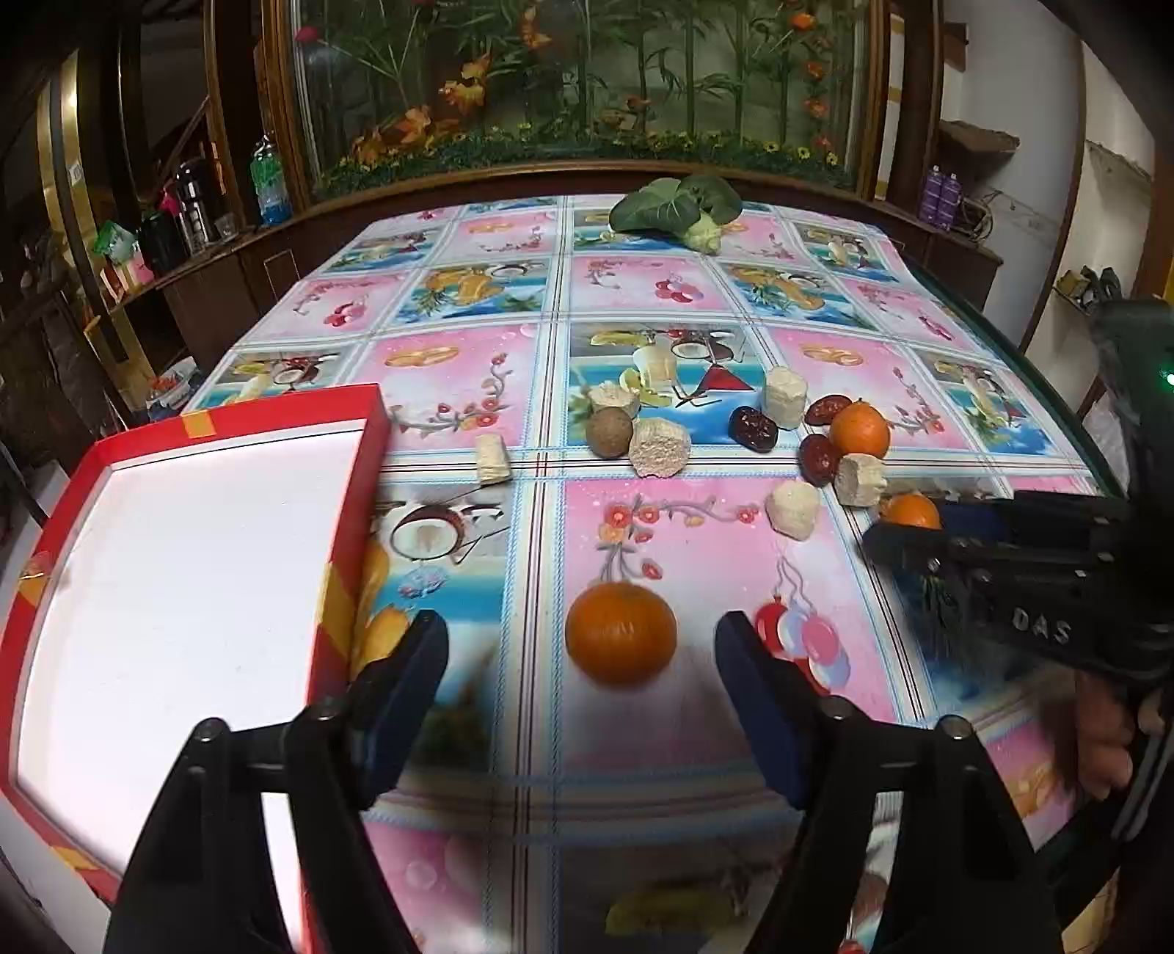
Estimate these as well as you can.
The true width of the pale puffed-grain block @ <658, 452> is 2.6 centimeters.
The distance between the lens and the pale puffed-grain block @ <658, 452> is 19.5 centimeters.
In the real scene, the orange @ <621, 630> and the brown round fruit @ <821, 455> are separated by 13.5 centimeters, point to point.
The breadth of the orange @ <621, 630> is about 3.4 centimeters.
